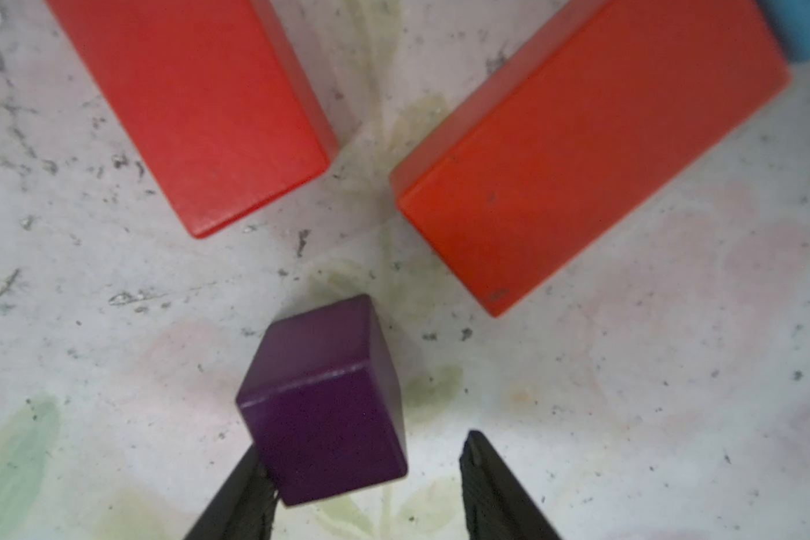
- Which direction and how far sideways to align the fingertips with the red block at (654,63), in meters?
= 0.045 right
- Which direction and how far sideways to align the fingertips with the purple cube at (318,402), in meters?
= 0.010 left
